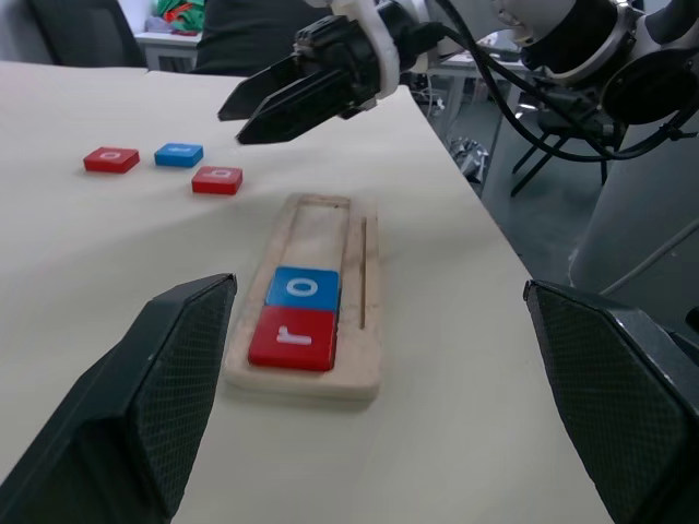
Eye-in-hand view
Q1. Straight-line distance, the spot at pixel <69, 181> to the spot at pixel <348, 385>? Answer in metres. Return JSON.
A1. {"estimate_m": 0.271}

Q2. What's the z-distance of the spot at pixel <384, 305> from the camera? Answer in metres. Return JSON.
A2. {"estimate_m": 0.211}

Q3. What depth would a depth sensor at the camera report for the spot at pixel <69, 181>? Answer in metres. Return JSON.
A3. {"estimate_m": 0.304}

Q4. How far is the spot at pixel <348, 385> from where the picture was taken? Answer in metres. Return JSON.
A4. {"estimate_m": 0.155}

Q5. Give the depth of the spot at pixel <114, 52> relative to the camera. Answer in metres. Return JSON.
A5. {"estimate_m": 1.015}

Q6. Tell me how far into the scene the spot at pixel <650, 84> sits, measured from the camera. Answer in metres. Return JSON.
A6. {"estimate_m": 0.284}

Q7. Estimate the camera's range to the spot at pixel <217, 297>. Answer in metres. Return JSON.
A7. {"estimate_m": 0.090}

